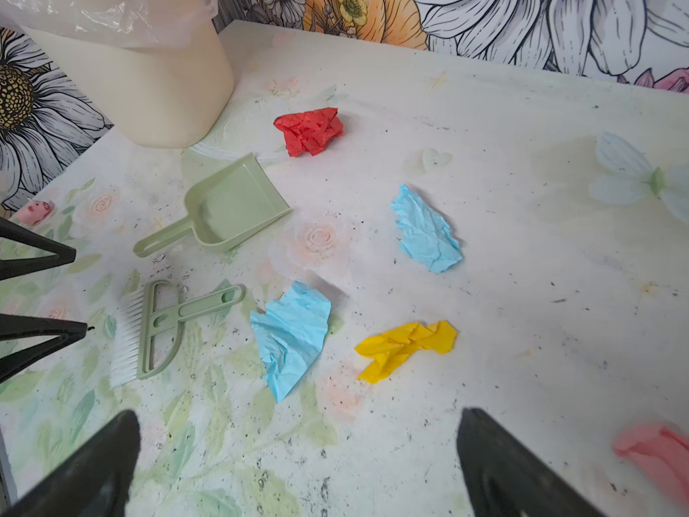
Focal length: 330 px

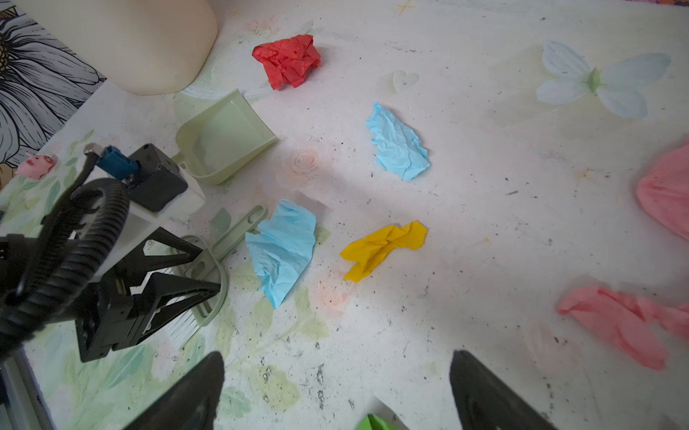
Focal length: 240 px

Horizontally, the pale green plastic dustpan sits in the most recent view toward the left.
